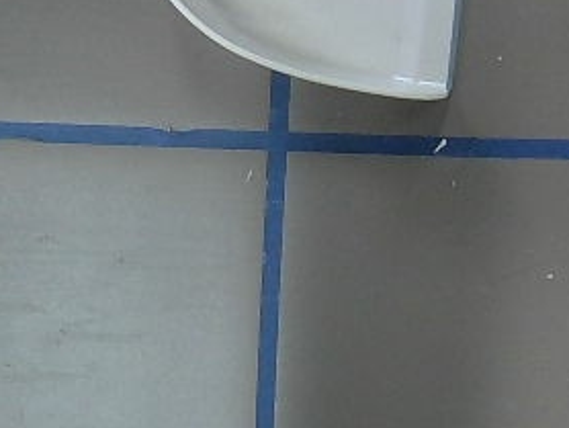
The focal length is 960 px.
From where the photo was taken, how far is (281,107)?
49.0 cm

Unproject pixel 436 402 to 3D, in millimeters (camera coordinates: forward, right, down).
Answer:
(503, 80, 99)

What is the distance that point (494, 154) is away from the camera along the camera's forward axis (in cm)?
49.4

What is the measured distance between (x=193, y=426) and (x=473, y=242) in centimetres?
17.5

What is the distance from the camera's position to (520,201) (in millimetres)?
495

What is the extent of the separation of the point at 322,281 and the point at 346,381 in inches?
2.17

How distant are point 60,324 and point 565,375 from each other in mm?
266

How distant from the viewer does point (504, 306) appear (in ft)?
1.638

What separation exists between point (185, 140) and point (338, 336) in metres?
0.129

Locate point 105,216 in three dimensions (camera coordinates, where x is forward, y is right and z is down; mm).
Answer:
(492, -92, 1)

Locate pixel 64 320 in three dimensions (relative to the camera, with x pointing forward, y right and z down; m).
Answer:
(0.496, -0.116, 0.056)

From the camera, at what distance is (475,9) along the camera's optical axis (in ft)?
1.602

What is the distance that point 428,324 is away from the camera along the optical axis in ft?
1.638

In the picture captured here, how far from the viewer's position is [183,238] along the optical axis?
494 mm

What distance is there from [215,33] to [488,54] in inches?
5.61

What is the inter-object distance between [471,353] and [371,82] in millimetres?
149

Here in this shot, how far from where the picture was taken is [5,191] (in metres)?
0.490

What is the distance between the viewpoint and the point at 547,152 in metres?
0.494
